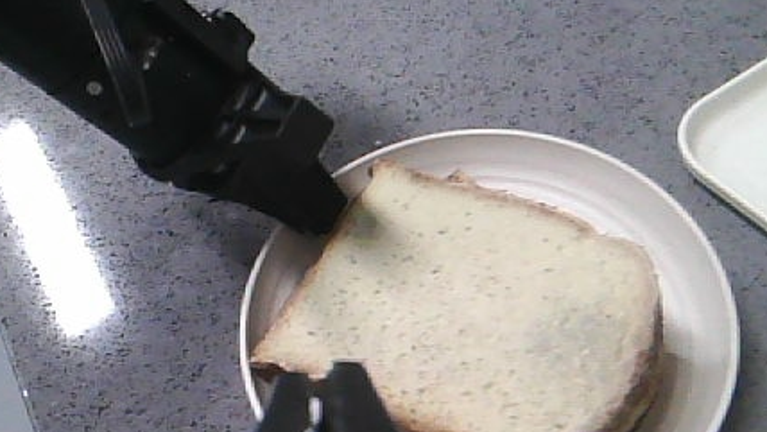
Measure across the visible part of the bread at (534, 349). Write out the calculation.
Actual size ≈ 13.9 cm
Edges: (323, 250), (649, 404)
Size in pixels = √((649 − 323)² + (404 − 250)²) = 361 px
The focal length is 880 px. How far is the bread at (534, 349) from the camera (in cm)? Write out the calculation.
Depth = focal length × actual size ÷ size in pixels = 880 × 13.9 ÷ 361 = 33.9 cm
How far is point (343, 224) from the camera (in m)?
0.384
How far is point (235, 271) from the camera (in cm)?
44.0
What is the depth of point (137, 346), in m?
0.423
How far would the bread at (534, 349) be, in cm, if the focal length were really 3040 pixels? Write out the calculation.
Depth = focal length × actual size ÷ size in pixels = 3040 × 13.9 ÷ 361 = 117.1 cm
